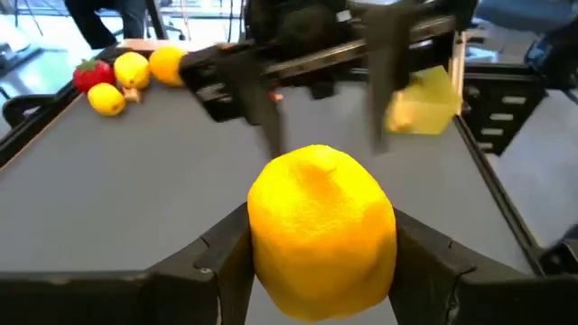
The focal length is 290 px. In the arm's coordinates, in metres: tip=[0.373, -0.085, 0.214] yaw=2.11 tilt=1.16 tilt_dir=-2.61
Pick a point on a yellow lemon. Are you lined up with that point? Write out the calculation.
Yellow lemon: pixel (321, 229)
Going straight down, the gripper lands at: (318, 216)
Gap right in the picture: about -0.002 m
Gap up in the picture: about -0.021 m
Picture right, in the arm's axes = (cos(yaw), sin(yaw)) = (cos(2.11), sin(2.11)) = (-0.513, 0.858)
Picture up, in the arm's axes = (-sin(yaw), cos(yaw)) = (-0.858, -0.513)
Move = gap right * picture right + gap up * picture up = -0.002 * (-0.513, 0.858) + (-0.021) * (-0.858, -0.513) = (0.019, 0.009) m
New position = tip + move = (0.373, -0.085) + (0.019, 0.009) = (0.392, -0.076) m
Length of the move = sqrt(0.019^2 + 0.009^2) = 0.021 m
Lined up (within 0.02 m)? 0.021 >= 0.02, so no
